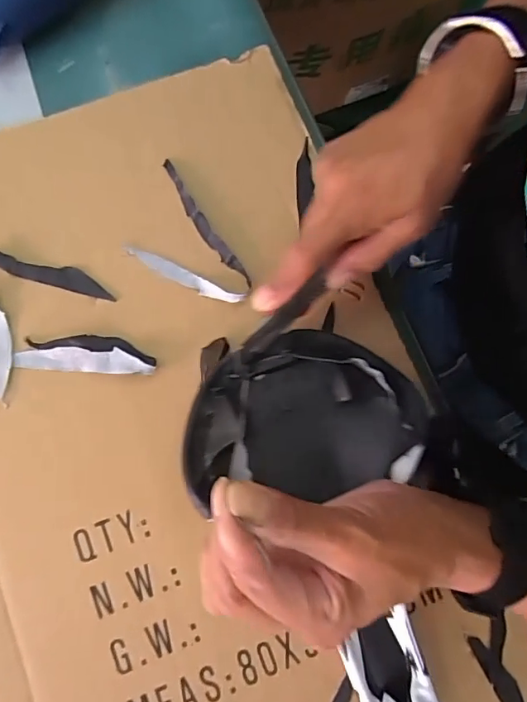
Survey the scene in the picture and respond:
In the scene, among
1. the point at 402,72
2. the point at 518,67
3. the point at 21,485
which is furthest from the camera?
the point at 402,72

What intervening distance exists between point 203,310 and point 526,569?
0.236m

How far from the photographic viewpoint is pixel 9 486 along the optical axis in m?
0.316

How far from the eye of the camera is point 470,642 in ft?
1.002

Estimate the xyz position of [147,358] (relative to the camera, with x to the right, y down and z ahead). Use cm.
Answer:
(-7.5, 0.5, 32.5)

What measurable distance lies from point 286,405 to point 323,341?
0.155 ft

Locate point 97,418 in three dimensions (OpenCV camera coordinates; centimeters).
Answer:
(-10.8, 4.4, 32.7)

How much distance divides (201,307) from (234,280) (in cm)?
2.9

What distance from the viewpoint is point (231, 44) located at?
0.416 m

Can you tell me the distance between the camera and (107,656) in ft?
0.983

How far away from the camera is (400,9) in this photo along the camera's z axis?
0.892 meters

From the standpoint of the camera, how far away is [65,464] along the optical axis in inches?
12.60

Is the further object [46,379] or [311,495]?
[46,379]

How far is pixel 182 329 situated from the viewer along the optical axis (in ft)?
1.106

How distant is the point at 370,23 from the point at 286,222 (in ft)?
2.477

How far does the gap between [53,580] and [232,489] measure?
181mm

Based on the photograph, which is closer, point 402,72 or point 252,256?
point 252,256

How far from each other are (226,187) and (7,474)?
0.241 m

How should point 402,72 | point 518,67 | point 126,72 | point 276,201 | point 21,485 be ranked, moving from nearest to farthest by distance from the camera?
point 518,67 → point 21,485 → point 276,201 → point 126,72 → point 402,72

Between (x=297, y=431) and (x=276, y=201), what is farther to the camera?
(x=276, y=201)

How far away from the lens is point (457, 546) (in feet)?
0.757

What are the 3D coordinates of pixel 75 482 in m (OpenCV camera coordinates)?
(-0.119, 0.083, 0.318)

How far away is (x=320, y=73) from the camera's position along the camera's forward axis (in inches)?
38.96
